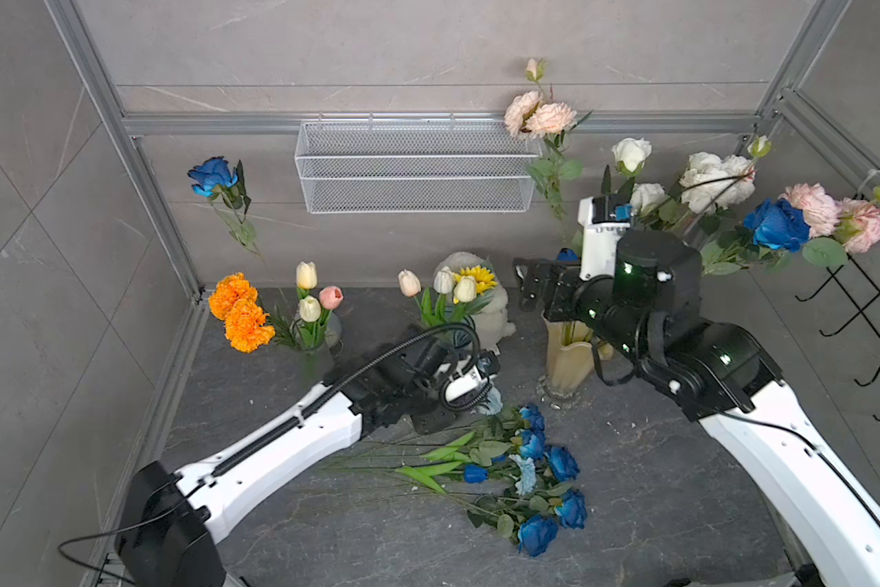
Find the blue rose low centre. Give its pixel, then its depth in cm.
(572, 511), 83.6 cm
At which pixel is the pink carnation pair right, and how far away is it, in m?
(859, 225), 0.664 m
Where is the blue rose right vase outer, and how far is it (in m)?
(775, 223), 0.610 m
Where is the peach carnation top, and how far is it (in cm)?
(525, 113), 82.2 cm
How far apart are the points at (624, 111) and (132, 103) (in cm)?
90.8
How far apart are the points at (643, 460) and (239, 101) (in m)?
1.005
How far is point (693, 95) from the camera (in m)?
0.915
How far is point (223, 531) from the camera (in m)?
0.449
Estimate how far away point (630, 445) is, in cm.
96.5
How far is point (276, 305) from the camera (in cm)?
83.5
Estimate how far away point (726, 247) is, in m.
0.685
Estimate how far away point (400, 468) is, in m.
0.917
